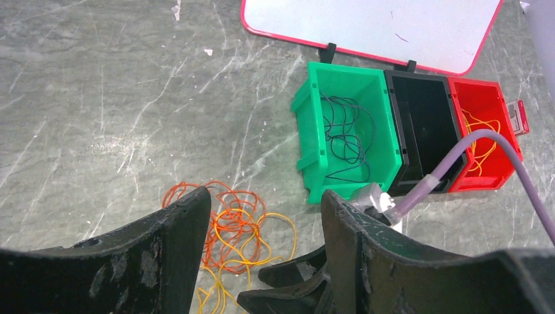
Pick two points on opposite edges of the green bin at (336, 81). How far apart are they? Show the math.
Real size ≈ 13.0 cm
Edges: (299, 135), (393, 121)
Apparent size = sqrt((393 - 299)^2 + (135 - 121)^2) = 95 px
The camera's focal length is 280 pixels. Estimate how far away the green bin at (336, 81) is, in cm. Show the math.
Distance from the camera = focal length * real size / apparent size = 280 * 13.0 / 95 = 38.3 cm
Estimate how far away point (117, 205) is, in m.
0.332
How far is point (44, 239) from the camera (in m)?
0.304
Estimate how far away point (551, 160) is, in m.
0.595
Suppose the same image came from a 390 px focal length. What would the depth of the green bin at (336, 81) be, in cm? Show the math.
Distance from the camera = focal length * real size / apparent size = 390 * 13.0 / 95 = 53.4 cm
